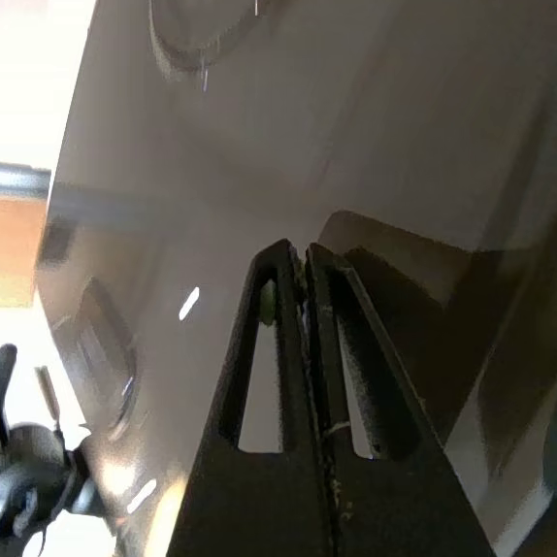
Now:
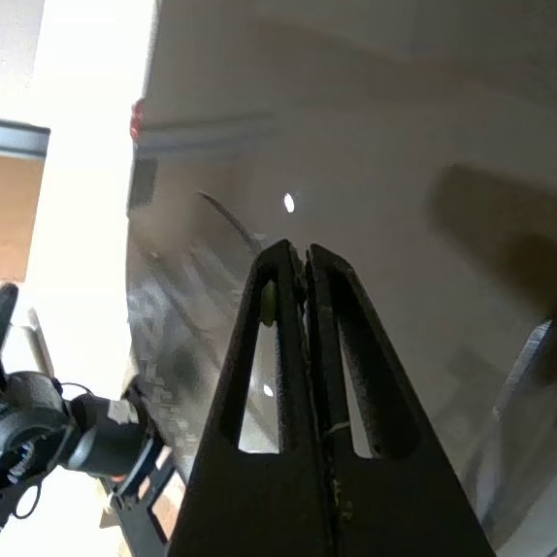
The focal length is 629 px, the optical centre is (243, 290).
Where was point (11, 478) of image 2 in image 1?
[15, 527]
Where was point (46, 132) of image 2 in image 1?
[47, 174]
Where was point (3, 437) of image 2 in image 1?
[6, 488]
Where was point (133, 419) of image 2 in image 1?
hidden
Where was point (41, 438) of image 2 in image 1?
[43, 487]
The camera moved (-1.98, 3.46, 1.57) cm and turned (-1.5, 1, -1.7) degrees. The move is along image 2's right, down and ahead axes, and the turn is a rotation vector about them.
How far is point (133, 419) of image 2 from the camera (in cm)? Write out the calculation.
In image 1: hidden, so can't triangulate
Estimated depth: about 68.0 cm
